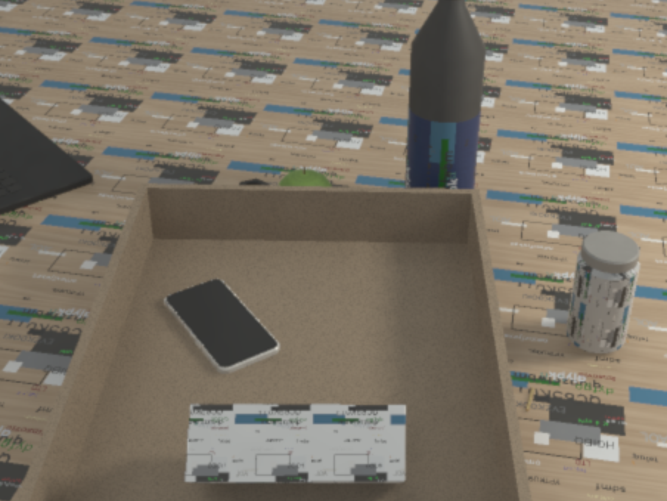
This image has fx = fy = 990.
Calculate the distance from the box at 295,444 to pixel 619,277.

0.379 meters.

Find the depth of the box at 295,444.

0.819 meters.

Of the jar at 602,291 and pixel 318,12, is the latter farther from the camera?

Yes.

